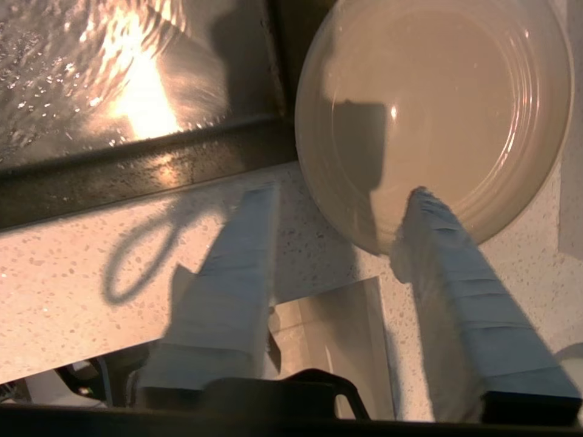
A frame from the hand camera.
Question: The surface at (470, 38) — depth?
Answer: The distance from the camera to the surface at (470, 38) is 10.3 in.

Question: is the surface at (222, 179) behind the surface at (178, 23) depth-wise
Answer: No

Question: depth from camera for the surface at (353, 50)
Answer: Seen from the camera, the surface at (353, 50) lies at a depth of 9.8 in.

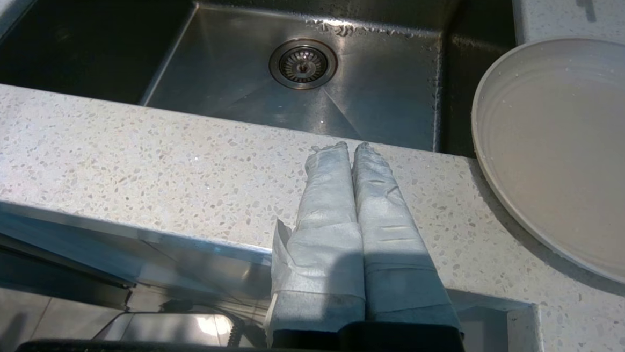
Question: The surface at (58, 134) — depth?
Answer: The distance from the camera to the surface at (58, 134) is 10.7 in.

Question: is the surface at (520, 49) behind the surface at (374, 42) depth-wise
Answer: No

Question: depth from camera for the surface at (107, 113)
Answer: Seen from the camera, the surface at (107, 113) lies at a depth of 11.0 in.

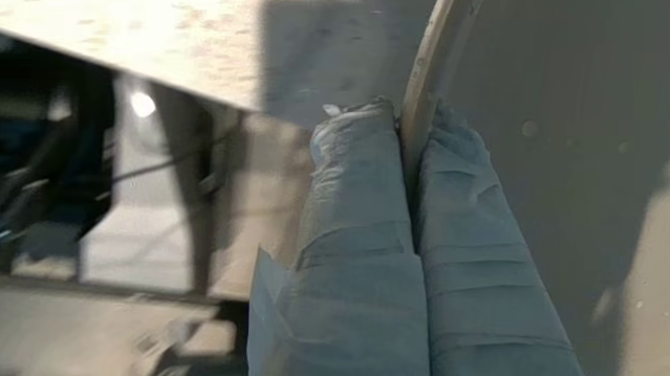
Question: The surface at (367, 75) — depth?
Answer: The distance from the camera to the surface at (367, 75) is 10.5 in.

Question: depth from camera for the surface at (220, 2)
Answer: Seen from the camera, the surface at (220, 2) lies at a depth of 9.9 in.

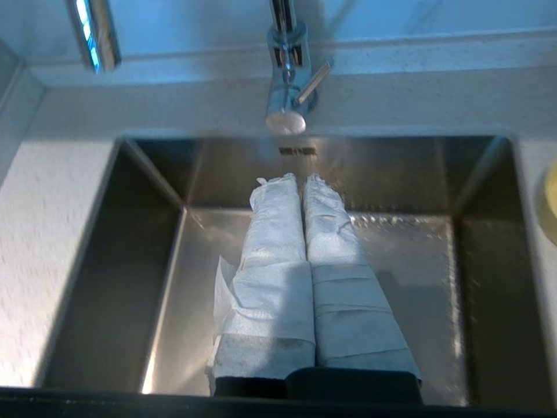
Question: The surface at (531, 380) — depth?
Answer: The distance from the camera to the surface at (531, 380) is 14.3 in.

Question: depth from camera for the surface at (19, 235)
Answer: Seen from the camera, the surface at (19, 235) lies at a depth of 18.1 in.

